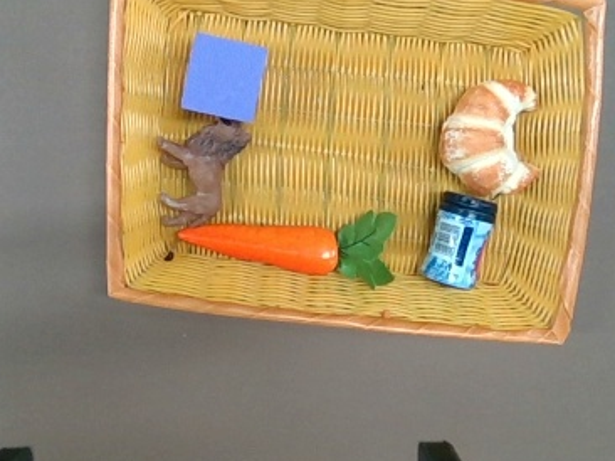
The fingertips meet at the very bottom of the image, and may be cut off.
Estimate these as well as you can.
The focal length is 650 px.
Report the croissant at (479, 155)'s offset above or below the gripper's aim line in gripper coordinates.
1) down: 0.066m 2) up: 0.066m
2
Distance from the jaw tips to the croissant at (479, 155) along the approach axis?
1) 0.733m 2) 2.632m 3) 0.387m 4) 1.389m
3
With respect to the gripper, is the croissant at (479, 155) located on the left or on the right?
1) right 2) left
1
